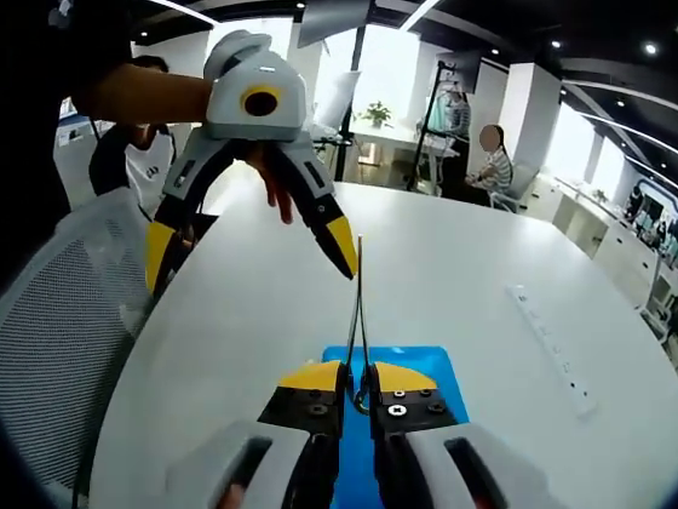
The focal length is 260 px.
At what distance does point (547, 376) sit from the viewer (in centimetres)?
24.1

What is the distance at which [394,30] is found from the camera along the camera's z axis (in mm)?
2788

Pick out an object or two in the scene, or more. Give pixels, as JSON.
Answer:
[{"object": "tweezers", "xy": [358, 297]}]

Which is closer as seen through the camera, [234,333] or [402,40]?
[234,333]

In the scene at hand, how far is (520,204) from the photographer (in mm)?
1747

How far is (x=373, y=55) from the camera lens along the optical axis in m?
3.034

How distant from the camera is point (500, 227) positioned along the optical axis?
0.658m

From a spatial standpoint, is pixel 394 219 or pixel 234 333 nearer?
pixel 234 333

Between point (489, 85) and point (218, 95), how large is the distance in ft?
15.322

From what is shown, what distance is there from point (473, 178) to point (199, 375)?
2.334 meters

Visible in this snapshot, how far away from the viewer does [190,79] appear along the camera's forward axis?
168 mm

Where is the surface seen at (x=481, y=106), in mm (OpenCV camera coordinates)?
(2281, -2439, 3187)

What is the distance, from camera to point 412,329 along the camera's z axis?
0.316 m

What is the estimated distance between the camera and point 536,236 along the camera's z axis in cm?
65.3

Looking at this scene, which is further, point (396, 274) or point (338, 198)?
point (338, 198)

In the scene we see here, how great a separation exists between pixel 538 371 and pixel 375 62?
422.5 cm

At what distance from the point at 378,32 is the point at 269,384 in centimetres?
447.0

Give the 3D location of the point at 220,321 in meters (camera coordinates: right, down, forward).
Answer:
(-0.147, 0.083, 0.285)
